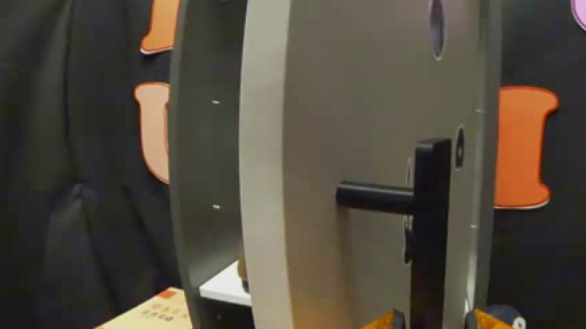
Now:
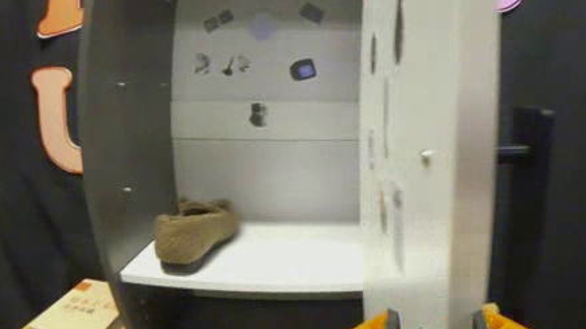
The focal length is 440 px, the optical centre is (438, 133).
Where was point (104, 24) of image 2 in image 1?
[195, 41]
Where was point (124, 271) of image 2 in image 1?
[203, 287]
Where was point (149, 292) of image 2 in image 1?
[227, 308]
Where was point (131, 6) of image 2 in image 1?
[225, 23]
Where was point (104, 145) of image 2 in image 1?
[192, 160]
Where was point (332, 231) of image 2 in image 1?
hidden
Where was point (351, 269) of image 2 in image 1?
hidden
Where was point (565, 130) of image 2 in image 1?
out of view
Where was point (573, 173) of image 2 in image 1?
out of view
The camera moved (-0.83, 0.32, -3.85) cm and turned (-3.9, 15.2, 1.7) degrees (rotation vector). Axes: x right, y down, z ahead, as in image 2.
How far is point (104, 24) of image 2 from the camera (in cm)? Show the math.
In image 1: (195, 41)
Lens distortion: too large to triangulate
Depth ≈ 41.7 cm
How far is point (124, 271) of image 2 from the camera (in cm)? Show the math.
In image 1: (203, 287)
Lens distortion: too large to triangulate
Depth ≈ 43.2 cm
